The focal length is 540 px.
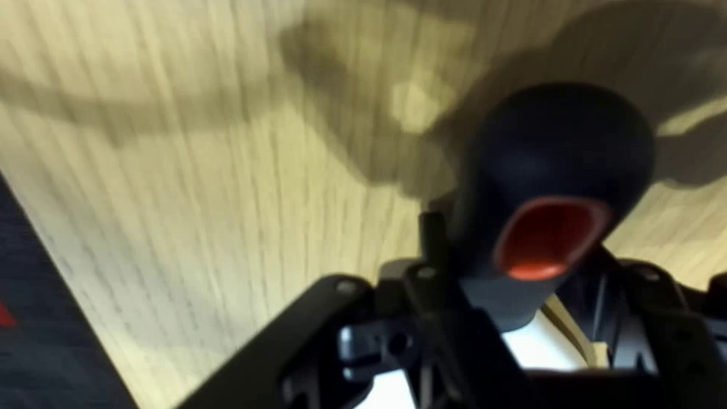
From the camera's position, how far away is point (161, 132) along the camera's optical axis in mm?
143

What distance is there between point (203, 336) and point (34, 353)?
2.119m

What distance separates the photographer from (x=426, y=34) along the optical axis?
119 mm

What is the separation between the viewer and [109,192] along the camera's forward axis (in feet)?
0.533

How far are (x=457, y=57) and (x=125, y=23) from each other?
73 mm

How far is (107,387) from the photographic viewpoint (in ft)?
7.309

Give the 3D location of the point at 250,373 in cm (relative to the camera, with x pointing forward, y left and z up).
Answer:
(9.4, 1.9, -2.9)

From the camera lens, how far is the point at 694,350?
91 mm

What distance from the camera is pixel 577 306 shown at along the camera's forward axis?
138 millimetres

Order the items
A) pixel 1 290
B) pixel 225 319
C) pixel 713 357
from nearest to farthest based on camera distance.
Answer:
pixel 713 357 < pixel 225 319 < pixel 1 290

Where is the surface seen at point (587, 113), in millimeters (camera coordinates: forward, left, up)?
(108, -46, 19)

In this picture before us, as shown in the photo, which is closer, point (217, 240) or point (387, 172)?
point (387, 172)

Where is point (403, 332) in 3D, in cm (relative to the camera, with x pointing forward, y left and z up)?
(12.0, -0.9, -2.8)

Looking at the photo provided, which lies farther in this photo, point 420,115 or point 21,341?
point 21,341

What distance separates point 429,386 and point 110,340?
0.180m

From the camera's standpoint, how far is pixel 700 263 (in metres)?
0.191

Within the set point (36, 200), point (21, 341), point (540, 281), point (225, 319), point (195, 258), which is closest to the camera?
point (540, 281)

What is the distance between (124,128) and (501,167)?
96 mm

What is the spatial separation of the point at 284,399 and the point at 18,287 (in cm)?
187.0

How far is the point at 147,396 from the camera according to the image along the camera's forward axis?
0.291 metres

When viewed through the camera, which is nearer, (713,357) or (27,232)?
(713,357)

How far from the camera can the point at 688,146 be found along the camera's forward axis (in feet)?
0.477

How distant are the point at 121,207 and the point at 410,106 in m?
0.094
